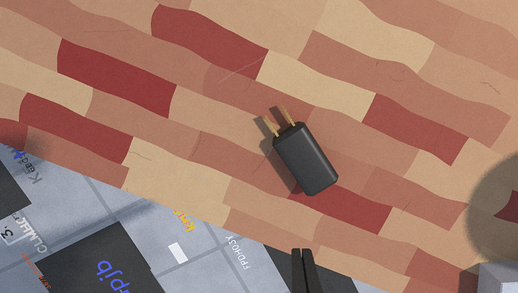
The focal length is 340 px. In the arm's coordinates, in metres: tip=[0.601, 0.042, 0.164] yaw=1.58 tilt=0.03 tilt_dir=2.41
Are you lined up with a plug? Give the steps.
Plug: at (303, 157)
Spot straight below the gripper: (282, 158)
Gap right in the picture ≈ 0.014 m
Gap up in the picture ≈ 0.002 m
Picture right, in the arm's axes = (cos(yaw), sin(yaw)) = (cos(1.58), sin(1.58)) = (-0.009, 1.000)
Picture up, in the arm's axes = (-sin(yaw), cos(yaw)) = (-1.000, -0.009)
Move = gap right × picture right + gap up × picture up = 0.014 × (-0.009, 1.000) + 0.002 × (-1.000, -0.009) = (-0.002, 0.014) m
Goal = tip + move = (0.601, 0.042) + (-0.002, 0.014) = (0.599, 0.056) m
Distance to move = √((-0.002)² + 0.014²) = 0.014 m
Lined up (within 0.02 m)? 0.014 < 0.02, so yes
